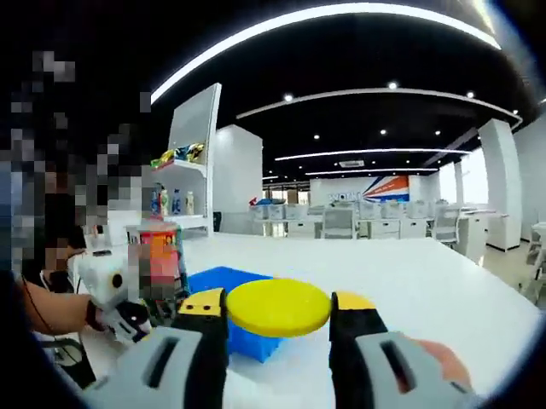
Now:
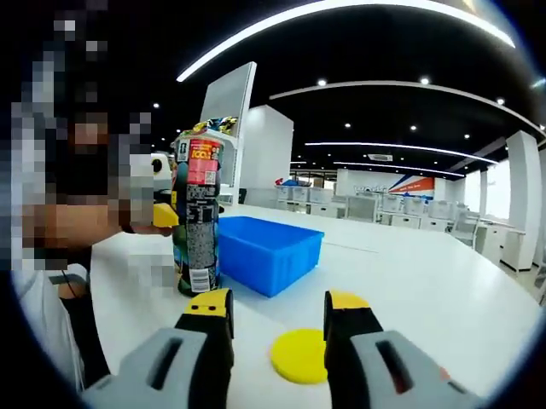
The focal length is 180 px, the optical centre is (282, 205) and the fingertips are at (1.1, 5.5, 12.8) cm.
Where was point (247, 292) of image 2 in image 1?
[238, 358]
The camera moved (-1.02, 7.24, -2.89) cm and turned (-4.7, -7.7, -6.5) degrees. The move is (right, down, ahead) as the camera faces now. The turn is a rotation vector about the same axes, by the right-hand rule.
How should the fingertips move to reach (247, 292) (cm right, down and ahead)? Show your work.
Same point in image 1: (238, 358)
Lens distortion: too large to triangulate
Depth ≈ 23.8 cm
Right of the camera ≈ -5.0 cm
Down from the camera ≈ 12.8 cm
From the fingertips = (right, down, depth) - fingertips = (-5.0, 12.8, 23.8) - (1.1, 5.5, 12.8) = (-6.1, 7.3, 11.0) cm
Between the fingers? no
